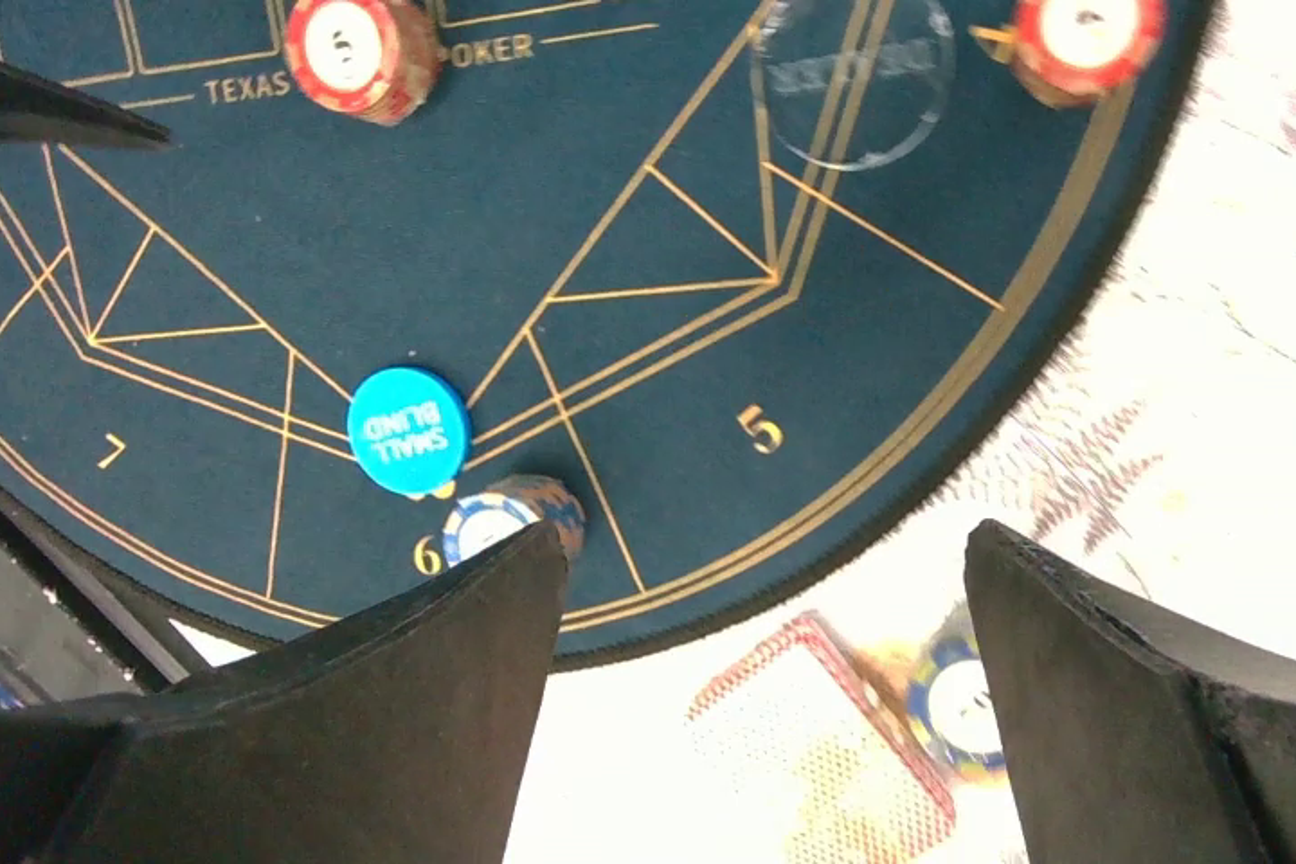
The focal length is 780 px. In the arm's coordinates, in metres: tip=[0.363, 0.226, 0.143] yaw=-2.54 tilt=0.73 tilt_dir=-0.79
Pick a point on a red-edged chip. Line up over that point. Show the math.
Red-edged chip: at (1091, 40)
Going straight down, the gripper lands at: (828, 433)
Error right in the image ~ 0.080 m
Error up in the image ~ 0.121 m
Image right, in the arm's axes = (cos(yaw), sin(yaw)) = (cos(-2.54), sin(-2.54)) = (-0.824, -0.566)
Image up, in the arm's axes = (-sin(yaw), cos(yaw)) = (0.566, -0.824)
Move = error right * image right + error up * image up = 0.080 * (-0.824, -0.566) + 0.121 * (0.566, -0.824) = (0.003, -0.145) m
Target = tip + move = (0.363, 0.226) + (0.003, -0.145) = (0.366, 0.081) m
Length of the move = sqrt(0.003**2 + (-0.145)**2) = 0.145 m
Already lined up (within 0.02 m)? 0.145 >= 0.02, so no
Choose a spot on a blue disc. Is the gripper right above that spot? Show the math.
Blue disc: at (407, 414)
Going straight down, the gripper lands at: (828, 433)
Error right in the image ~ -0.161 m
Error up in the image ~ 0.006 m
Image right, in the arm's axes = (cos(yaw), sin(yaw)) = (cos(-2.54), sin(-2.54)) = (-0.824, -0.566)
Image up, in the arm's axes = (-sin(yaw), cos(yaw)) = (0.566, -0.824)
Move = error right * image right + error up * image up = -0.161 * (-0.824, -0.566) + 0.006 * (0.566, -0.824) = (0.136, 0.086) m
Target = tip + move = (0.363, 0.226) + (0.136, 0.086) = (0.499, 0.312) m
Length of the move = sqrt(0.136**2 + 0.086**2) = 0.161 m
Lined up (within 0.02 m)? 0.161 >= 0.02, so no
